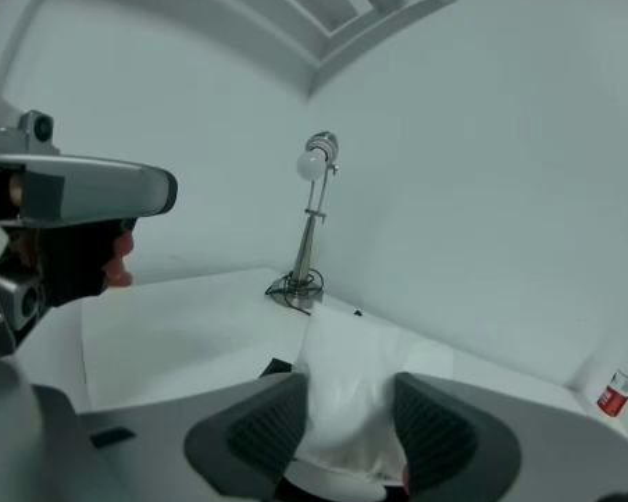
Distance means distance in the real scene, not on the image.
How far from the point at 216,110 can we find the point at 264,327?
2.041ft

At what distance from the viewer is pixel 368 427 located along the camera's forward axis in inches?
3.52

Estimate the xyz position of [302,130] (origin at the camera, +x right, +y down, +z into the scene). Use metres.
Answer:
(-0.055, -0.470, 0.773)

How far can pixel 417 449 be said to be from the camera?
0.063m

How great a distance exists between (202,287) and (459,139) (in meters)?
0.779

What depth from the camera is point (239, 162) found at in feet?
2.159

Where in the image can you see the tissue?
[338,353]

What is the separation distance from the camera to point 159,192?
0.089 metres

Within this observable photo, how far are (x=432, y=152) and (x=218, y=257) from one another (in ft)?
2.353

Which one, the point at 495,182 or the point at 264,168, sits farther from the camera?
the point at 264,168

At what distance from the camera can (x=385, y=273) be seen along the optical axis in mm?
563

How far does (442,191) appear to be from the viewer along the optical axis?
0.460m

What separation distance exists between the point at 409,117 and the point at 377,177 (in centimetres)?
19.8

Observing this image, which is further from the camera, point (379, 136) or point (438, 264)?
point (379, 136)

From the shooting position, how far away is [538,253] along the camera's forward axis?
1.025 ft

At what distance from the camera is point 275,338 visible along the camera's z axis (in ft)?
1.299

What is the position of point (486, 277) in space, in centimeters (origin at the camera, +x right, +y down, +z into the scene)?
(40.2, 5.5, 39.0)

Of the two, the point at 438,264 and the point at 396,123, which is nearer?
the point at 438,264
